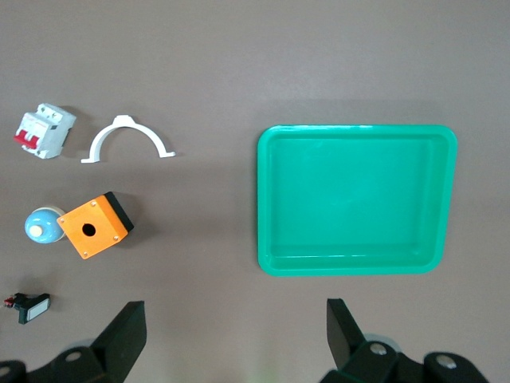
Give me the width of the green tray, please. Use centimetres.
33
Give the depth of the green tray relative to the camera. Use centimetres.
55
